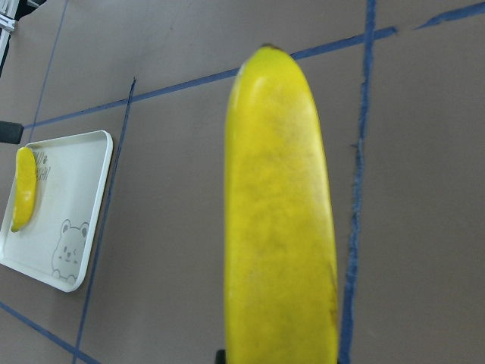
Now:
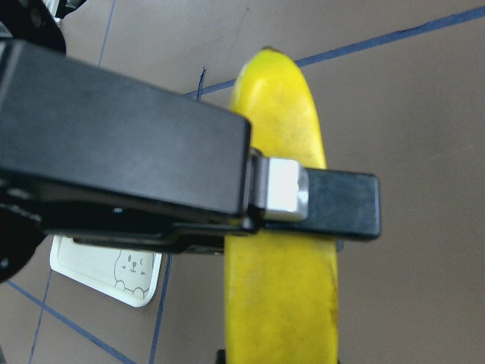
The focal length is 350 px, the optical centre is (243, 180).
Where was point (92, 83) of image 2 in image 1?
moved
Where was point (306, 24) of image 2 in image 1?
[212, 47]
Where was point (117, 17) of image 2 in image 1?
[66, 24]
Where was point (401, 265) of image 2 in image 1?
hidden
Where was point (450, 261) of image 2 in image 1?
hidden
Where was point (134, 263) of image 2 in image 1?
[69, 253]
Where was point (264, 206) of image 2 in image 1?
moved
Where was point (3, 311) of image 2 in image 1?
out of view
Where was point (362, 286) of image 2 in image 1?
hidden
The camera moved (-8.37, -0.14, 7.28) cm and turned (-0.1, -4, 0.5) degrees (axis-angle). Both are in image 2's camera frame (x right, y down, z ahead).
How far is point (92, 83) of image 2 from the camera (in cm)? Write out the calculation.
Match in image 1: it moved, so can't triangulate
Estimated depth ≈ 7.5 cm
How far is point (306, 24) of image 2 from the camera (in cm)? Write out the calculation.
Match in image 1: (212, 47)
Lens distortion: small
With the camera's turn undone = (212, 47) rotated by (0.1, 4, -0.5) degrees = (235, 47)
Parallax in x = 235 - 306 = -71 px
Pixels from centre = 235 - 243 = -8 px
Depth = (focal length · move right - pixels from centre · move ahead) / parallax = (350 · (-8.37) - (-8) · 7.28) / (-71) = (-2929.5 - (-58.24)) / (-71) = -2871.26 / (-71) = 40.4 cm
